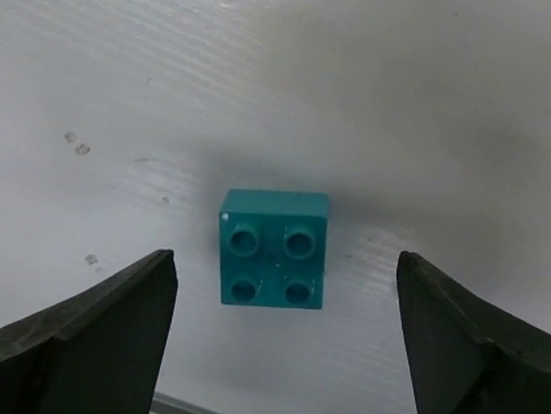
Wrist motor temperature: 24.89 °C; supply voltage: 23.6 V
**I'd like the distance from the camera to pixel (288,123). Report lengths in cm. Round it.**
16 centimetres.

**how far between the small teal plastic brick at (274,248) and pixel (20,245)
Report lengths in cm. Round it.**
9 centimetres.

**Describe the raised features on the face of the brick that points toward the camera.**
Four round studs in a two-by-two grid

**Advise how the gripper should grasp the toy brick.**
Squeeze gently on opposite flat sides

**In this picture, how far from the camera is pixel (233,330), in cm? Round it.**
18 centimetres.

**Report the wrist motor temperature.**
24.89 °C

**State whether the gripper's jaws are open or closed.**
The gripper's jaws are open.

**What's the distance from my viewpoint to the small teal plastic brick at (274,248), in cm? Round it.**
15 centimetres.

